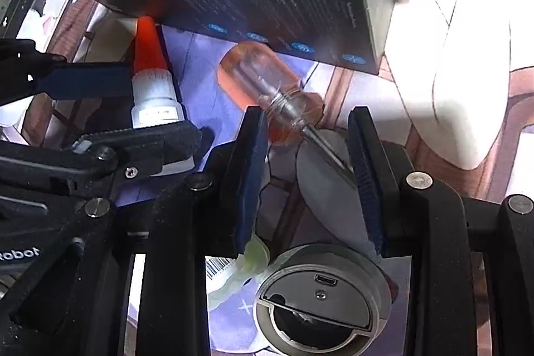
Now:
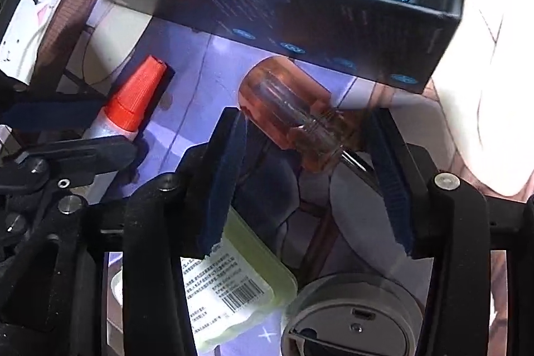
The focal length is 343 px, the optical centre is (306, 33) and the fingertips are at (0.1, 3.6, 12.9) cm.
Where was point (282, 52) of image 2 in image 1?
[249, 42]
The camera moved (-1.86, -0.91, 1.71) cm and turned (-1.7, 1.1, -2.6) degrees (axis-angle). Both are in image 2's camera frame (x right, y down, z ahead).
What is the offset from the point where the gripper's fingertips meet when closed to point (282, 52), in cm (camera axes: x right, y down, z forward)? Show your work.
In image 1: (249, 42)
Lens distortion: small
Without the rotation = (249, 42) rotated by (1.7, -1.1, 2.6) degrees = (242, 29)
Parallax in x = 242 - 282 = -40 px
Pixels from centre = 242 - 306 = -64 px
Depth = (focal length * move right - pixels from centre * move ahead) / parallax = (343 * (-1.86) - (-64) * 1.71) / (-40) = (-637.98 - (-109.44)) / (-40) = -528.54 / (-40) = 13.2 cm
Right of the camera = (x - centre x) * depth / focal length = (282 - 306) * 13.2 / 343 = -0.9 cm
Down from the camera = (y - centre y) * depth / focal length = (52 - 33) * 13.2 / 343 = 0.7 cm
From the fingertips = (right, down, depth) - fingertips = (-0.9, 0.7, 13.2) - (0.1, 3.6, 12.9) = (-1.0, -2.9, 0.3) cm
Would closing now pinch that exact spot? no
